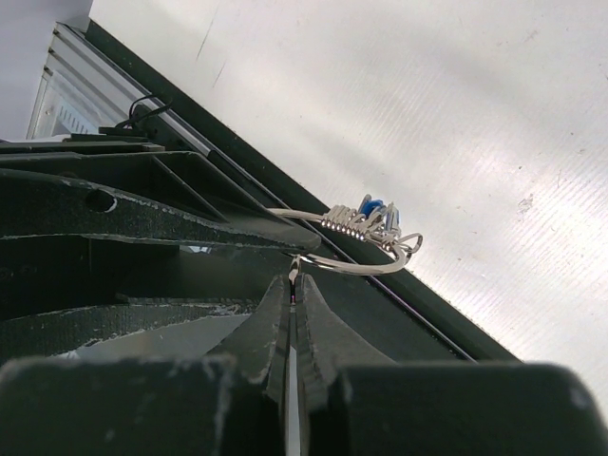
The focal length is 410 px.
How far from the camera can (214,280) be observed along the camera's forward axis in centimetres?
17.5

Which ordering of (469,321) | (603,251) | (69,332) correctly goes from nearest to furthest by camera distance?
(69,332), (603,251), (469,321)

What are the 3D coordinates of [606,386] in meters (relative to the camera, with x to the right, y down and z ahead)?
(0.259, 0.136, 0.351)

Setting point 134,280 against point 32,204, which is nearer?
point 32,204

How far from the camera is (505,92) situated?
0.355 m

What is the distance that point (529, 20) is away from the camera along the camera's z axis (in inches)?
13.39

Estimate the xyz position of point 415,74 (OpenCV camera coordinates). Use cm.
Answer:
(10.4, -14.4, 38.6)

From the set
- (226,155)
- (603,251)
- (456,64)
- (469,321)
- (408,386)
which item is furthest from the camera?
(226,155)

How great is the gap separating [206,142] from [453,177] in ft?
0.979

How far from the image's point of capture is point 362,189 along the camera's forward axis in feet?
1.396

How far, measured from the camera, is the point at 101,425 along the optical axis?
1.16 inches

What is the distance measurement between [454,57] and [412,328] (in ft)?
0.862

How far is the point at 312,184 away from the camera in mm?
450

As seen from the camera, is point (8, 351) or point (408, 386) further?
point (8, 351)

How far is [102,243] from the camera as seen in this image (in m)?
0.159

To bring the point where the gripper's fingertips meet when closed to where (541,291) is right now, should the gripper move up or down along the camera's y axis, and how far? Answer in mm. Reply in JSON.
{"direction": "down", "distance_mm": 37}

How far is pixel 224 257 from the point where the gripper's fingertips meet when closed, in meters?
0.056

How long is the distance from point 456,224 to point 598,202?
0.111 meters

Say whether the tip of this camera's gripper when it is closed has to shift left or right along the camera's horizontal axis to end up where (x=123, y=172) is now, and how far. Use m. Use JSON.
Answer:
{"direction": "left", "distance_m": 0.070}

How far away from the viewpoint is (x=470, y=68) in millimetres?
365

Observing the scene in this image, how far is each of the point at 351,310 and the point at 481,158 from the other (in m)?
0.203

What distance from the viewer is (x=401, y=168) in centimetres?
40.5

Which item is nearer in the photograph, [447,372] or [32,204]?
[447,372]

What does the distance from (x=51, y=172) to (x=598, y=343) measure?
41.5 centimetres

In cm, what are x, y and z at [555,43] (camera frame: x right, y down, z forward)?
(20.4, -15.0, 33.5)

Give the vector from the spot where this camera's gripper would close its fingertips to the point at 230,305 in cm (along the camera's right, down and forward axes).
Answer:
(-2.6, 1.2, 1.4)

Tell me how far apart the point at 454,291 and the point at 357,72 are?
0.773ft
